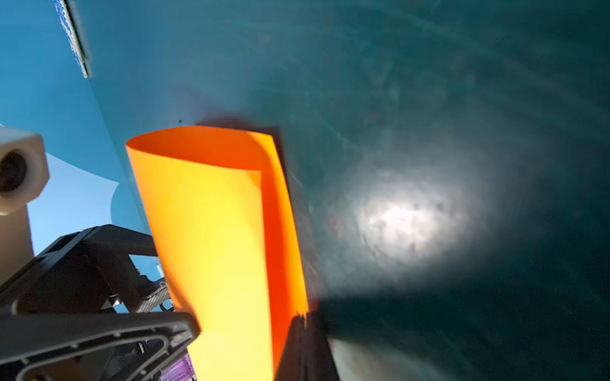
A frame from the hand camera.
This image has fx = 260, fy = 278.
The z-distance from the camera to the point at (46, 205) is 54 centimetres.
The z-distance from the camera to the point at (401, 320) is 6 centimetres.
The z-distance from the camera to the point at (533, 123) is 3 centimetres.
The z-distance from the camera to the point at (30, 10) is 45 centimetres.
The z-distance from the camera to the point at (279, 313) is 10 centimetres.
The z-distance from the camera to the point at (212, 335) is 12 centimetres.
